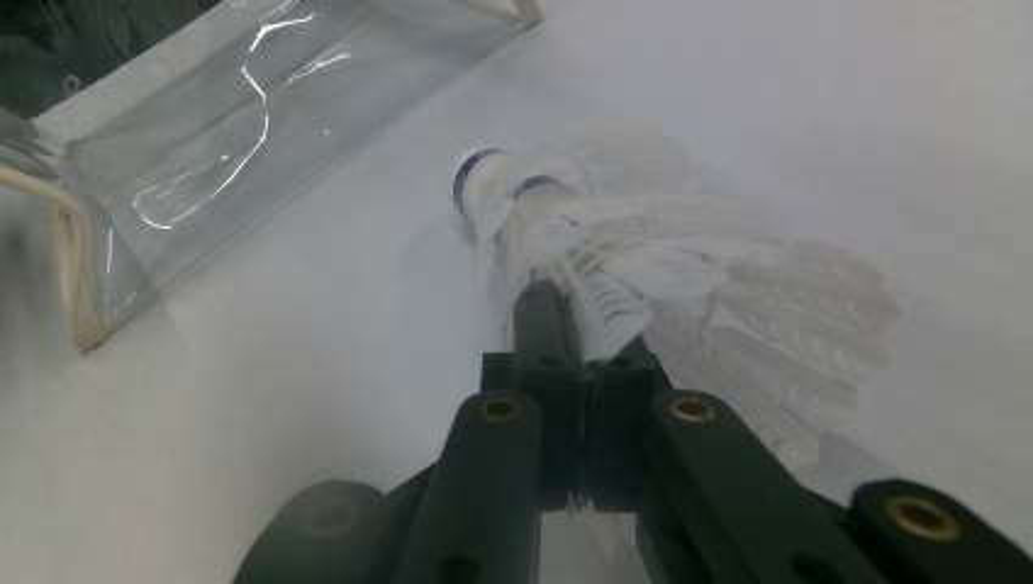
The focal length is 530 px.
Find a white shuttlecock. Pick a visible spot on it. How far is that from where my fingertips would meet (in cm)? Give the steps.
Where the fingertips would meet: pixel (557, 331), depth ~ 11.2 cm
White shuttlecock: pixel (758, 310), depth ~ 11.1 cm
Ahead = object depth - fingertip depth = 11.1 - 11.2 = -0.1 cm
Right of the fingertips ~ 4.2 cm
Down from the fingertips ~ -0.4 cm
Straight-line distance = sqrt(ahead**2 + right**2 + down**2) = sqrt((-0.1)**2 + 4.2**2 + (-0.4)**2) = 4.2 cm
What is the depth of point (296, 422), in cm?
16.3
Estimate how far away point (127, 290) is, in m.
0.230
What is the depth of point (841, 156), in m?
0.155
